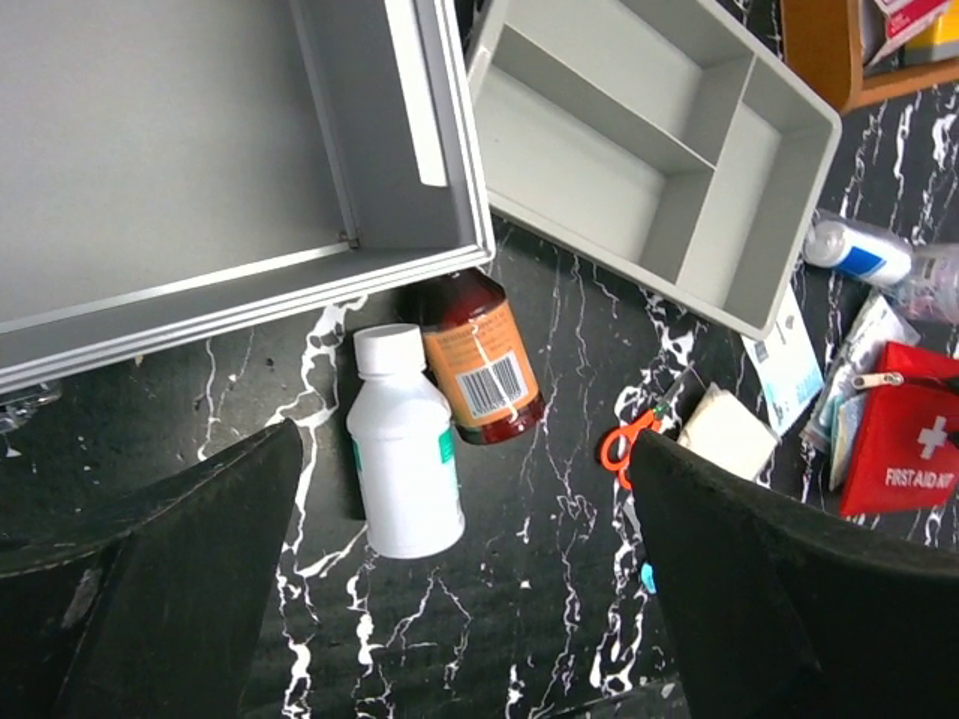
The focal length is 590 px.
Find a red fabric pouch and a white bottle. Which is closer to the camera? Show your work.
Red fabric pouch: at (904, 468), depth ≈ 46.7 cm
White bottle: at (397, 420), depth ≈ 24.5 cm
Compare the depths: 24.5 < 46.7
Answer: white bottle
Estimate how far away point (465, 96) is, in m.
0.151
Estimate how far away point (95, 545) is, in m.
0.072
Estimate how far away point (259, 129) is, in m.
0.234
